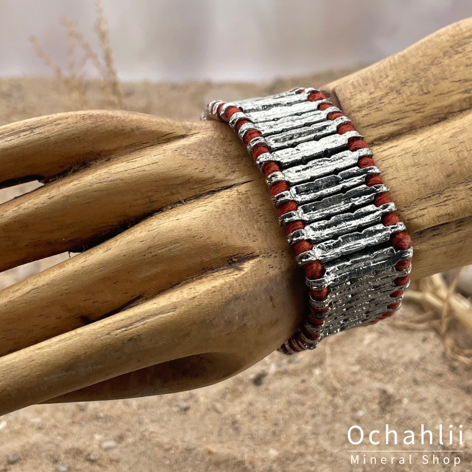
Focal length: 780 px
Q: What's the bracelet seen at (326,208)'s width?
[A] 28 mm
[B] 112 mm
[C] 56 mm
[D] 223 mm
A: [A] 28 mm
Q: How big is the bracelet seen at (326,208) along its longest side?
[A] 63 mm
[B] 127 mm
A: [A] 63 mm
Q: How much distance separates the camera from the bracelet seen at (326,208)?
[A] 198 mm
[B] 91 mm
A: [A] 198 mm
